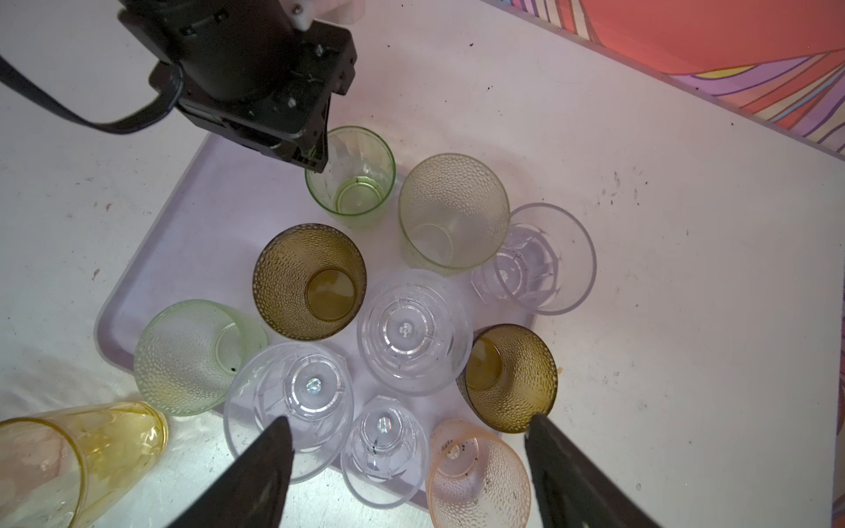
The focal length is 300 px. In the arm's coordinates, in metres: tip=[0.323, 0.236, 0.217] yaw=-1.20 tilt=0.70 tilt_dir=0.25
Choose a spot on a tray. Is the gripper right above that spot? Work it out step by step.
Tray: pixel (239, 199)
Spot straight below the gripper: (388, 369)
Gap right in the image: about -0.160 m
Gap up in the image: about 0.159 m
Image right, in the arm's axes = (cos(yaw), sin(yaw)) = (cos(-1.20), sin(-1.20)) = (0.362, -0.932)
Image up, in the arm's axes = (-sin(yaw), cos(yaw)) = (0.932, 0.362)
Move = gap right * image right + gap up * image up = -0.160 * (0.362, -0.932) + 0.159 * (0.932, 0.362) = (0.090, 0.207) m
Goal = tip + move = (0.323, 0.236) + (0.090, 0.207) = (0.413, 0.443) m
Distance to move = sqrt(0.090^2 + 0.207^2) = 0.226 m
Lined up (within 0.02 m)? 0.226 >= 0.02, so no
